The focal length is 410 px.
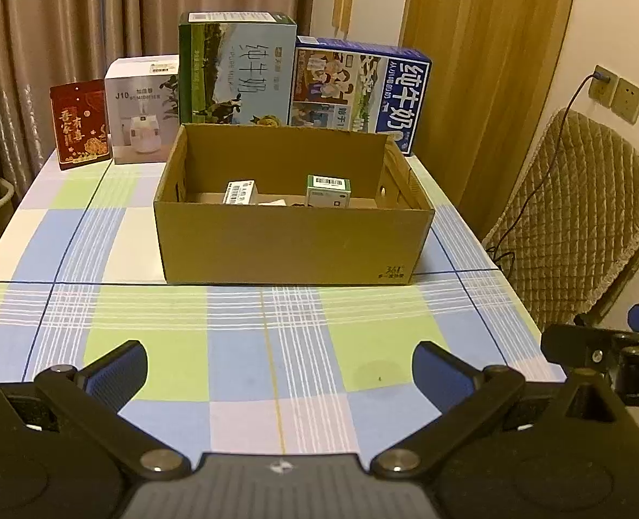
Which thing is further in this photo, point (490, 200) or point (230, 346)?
point (490, 200)

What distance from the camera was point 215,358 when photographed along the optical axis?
1.406ft

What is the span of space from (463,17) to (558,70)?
36.7 centimetres

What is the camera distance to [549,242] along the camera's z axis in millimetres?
939

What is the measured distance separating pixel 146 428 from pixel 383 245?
1.133 ft

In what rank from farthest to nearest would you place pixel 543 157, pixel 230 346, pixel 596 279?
1. pixel 543 157
2. pixel 596 279
3. pixel 230 346

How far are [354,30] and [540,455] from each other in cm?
116.0

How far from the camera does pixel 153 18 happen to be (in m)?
1.24

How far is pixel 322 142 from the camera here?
2.022 feet

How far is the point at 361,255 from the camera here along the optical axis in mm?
507

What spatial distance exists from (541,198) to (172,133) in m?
0.91

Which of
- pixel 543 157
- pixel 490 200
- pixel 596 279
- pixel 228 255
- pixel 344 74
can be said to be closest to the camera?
pixel 228 255

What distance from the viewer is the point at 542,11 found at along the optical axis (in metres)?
0.77

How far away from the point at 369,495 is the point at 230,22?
2.230 feet

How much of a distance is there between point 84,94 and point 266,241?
18.00 inches

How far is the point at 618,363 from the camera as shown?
12.2 cm

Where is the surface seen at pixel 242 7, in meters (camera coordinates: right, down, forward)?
(-0.279, -0.976, 1.329)

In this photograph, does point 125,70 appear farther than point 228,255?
Yes

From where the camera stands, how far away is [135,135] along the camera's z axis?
0.66 meters

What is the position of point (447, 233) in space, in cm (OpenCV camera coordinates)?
(22.1, -4.4, 66.9)

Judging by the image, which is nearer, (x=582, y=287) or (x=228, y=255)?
(x=228, y=255)

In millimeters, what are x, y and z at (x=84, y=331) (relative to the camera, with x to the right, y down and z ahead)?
(-277, 88, 418)

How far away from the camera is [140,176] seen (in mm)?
667
